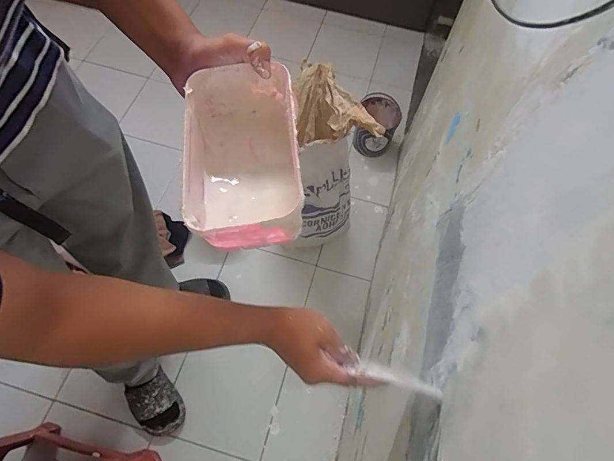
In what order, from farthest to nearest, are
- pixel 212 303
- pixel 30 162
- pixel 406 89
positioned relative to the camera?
pixel 406 89 → pixel 30 162 → pixel 212 303

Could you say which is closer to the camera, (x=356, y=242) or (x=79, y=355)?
(x=79, y=355)

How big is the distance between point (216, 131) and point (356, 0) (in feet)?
5.215

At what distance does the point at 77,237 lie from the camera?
0.725 meters

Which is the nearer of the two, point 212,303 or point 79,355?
point 79,355

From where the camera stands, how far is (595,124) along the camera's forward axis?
28.5 centimetres

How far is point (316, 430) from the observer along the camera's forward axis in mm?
1089

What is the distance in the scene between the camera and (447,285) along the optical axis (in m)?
0.518

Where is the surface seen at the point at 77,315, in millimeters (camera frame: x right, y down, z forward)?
(-209, 77, 351)

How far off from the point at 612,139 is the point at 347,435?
103.6 cm

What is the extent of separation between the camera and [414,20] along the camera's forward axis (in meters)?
1.674

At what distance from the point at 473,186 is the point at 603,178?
0.266 metres

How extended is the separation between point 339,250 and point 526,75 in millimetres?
949

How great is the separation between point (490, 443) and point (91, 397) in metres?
1.109

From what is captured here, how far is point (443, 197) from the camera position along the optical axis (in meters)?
0.666

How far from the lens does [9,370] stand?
3.683 ft

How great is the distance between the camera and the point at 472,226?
1.629ft

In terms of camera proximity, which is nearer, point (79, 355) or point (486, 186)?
point (79, 355)

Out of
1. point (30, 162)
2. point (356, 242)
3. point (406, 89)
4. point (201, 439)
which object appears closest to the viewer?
point (30, 162)

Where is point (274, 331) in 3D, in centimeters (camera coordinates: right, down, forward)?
(-3.8, 11.9, 45.3)

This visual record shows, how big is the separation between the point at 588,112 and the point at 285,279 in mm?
1083

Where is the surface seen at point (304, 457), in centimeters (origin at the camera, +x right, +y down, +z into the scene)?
(-0.7, 62.2, 105.8)

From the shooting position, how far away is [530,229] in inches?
13.01
